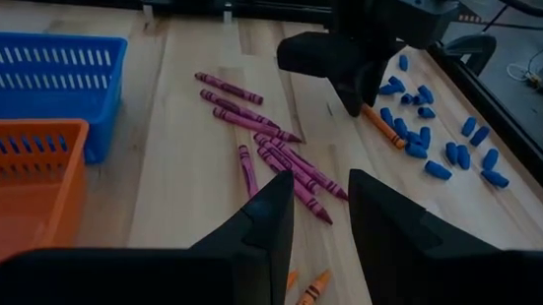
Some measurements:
Prompt: If someone who confuses left with right were asked to point at the object on the left here, which would they point at, the purple crayon located at column 315, row 173 or the magenta crayon located at column 205, row 78?
A) the magenta crayon B) the purple crayon
Response: B

Prompt: To close the gap between the purple crayon located at column 315, row 173 and the magenta crayon located at column 205, row 78 by moving only the magenta crayon located at column 205, row 78, which way should the arm slide it in the image, left or right?
A) right B) left
Response: A

